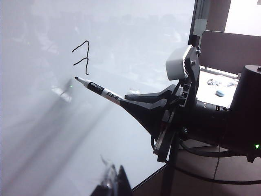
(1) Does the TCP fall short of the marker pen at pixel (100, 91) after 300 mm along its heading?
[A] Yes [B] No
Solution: B
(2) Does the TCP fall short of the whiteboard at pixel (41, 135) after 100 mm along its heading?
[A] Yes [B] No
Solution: A
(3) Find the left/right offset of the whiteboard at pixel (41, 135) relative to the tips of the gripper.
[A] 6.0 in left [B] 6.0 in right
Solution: A
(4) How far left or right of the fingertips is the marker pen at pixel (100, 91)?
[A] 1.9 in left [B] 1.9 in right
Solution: A
